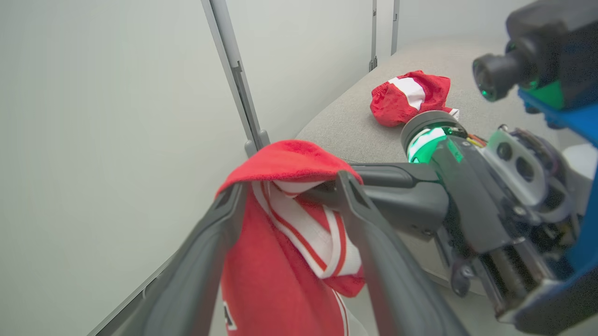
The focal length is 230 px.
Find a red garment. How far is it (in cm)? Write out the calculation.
Location: (412, 94)
Edges: (371, 103), (448, 92)
Size in pixels = √((448 - 371)² + (103 - 92)²) = 78 px
True size ≈ 15.1 cm
Depth = focal length · true size / size in pixels = 230 · 15.1 / 78 = 44.5 cm
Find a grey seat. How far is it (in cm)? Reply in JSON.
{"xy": [343, 129], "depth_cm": 55.9}
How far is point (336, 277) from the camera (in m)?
0.114
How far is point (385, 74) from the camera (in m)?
0.778
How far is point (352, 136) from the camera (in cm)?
52.7
